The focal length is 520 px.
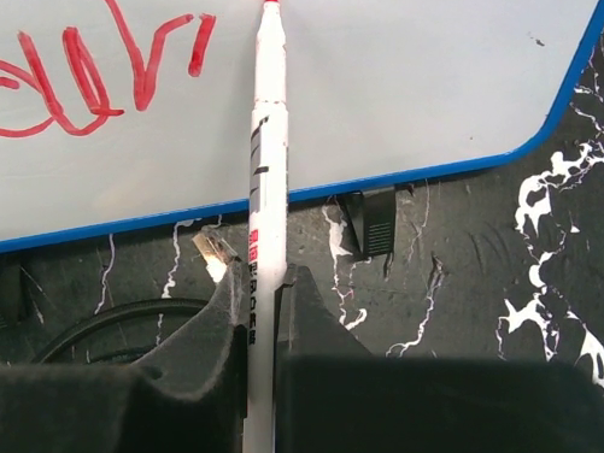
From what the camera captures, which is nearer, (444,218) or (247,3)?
(247,3)

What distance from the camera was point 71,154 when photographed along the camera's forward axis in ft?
0.54

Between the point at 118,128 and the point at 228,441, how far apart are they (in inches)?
4.64

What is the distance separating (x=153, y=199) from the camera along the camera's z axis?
0.18 m

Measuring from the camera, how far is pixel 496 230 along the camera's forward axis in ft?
0.77

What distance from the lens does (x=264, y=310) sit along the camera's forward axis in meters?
0.12

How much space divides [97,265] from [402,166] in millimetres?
132

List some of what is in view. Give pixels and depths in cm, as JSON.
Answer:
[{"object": "marker", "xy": [269, 125], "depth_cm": 13.6}]

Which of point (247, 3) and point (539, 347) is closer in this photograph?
point (247, 3)

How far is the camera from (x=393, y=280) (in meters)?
0.23

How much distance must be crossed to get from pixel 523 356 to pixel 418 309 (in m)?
0.05

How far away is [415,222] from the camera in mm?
231

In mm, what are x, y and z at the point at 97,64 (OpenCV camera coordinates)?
(-57, -45, 143)

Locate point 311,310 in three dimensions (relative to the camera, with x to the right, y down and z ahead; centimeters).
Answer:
(0.2, 1.7, 10.6)

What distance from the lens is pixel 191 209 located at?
0.19 m

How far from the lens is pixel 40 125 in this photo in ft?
0.51

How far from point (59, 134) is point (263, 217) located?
2.88 inches

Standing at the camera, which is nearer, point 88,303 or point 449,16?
point 449,16
